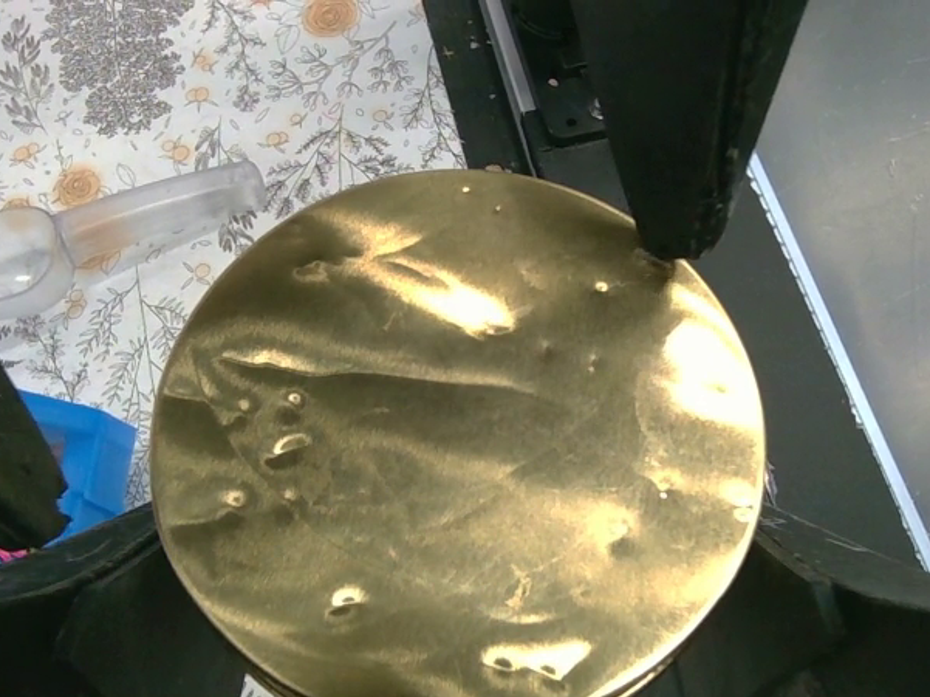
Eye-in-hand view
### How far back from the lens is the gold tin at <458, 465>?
About 8.4 centimeters.

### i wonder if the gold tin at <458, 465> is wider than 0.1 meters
No.

